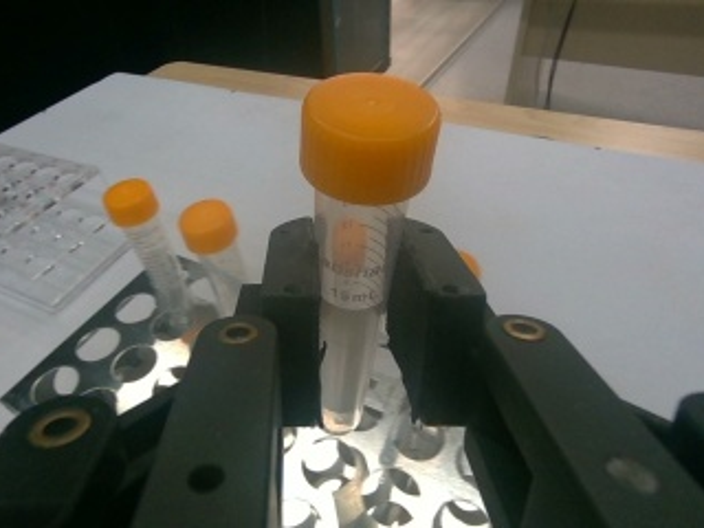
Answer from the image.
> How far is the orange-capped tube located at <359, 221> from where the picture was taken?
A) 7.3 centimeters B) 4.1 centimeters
A
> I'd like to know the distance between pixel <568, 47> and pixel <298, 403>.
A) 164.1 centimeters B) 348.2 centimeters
A
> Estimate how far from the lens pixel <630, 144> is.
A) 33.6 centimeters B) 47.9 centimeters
B
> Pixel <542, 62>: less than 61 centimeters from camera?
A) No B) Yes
A
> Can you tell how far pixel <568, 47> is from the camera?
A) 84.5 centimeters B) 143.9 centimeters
B
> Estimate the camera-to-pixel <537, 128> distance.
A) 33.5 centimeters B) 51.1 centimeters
B
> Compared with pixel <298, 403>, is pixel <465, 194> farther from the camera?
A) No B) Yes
B
